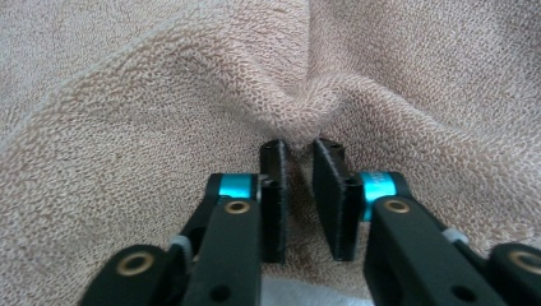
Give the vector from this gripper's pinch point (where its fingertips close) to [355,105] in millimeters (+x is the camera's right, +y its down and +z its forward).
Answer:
(27, -28, 3)

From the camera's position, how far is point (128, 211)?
0.362 ft

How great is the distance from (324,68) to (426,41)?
51mm

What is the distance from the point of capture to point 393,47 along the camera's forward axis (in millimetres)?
136

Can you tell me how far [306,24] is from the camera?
141mm

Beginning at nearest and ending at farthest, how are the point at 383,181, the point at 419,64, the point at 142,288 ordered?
the point at 142,288
the point at 383,181
the point at 419,64

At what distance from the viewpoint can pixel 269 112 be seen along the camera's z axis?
0.354ft

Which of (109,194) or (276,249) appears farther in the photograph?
(109,194)

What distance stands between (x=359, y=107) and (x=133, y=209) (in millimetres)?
101

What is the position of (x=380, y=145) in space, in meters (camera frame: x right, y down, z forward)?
(0.044, -0.003, 0.110)

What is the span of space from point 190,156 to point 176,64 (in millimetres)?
38

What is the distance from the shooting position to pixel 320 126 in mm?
113

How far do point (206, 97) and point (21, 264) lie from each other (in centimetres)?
8.9

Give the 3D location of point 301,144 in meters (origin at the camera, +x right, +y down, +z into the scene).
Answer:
(0.013, -0.004, 0.111)

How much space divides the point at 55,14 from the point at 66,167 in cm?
11.9

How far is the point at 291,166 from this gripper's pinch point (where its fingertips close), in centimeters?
0.3

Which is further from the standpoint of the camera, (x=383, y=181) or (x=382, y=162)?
(x=382, y=162)

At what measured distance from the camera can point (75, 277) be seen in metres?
0.10

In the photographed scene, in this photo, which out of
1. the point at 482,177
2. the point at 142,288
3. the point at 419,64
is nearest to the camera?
the point at 142,288

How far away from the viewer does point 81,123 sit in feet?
0.35

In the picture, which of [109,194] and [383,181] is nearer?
[383,181]

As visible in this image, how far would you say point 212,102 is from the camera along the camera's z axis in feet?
0.38

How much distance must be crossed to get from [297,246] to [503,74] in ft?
0.40

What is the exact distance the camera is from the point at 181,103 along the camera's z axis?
116 millimetres

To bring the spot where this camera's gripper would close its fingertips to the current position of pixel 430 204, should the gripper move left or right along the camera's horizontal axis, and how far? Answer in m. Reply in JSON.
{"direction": "right", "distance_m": 0.051}

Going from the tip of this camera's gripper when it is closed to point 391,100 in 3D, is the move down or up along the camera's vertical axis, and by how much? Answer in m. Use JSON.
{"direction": "up", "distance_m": 0.030}

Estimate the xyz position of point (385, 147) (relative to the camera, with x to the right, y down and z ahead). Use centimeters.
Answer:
(4.6, -0.3, 10.8)
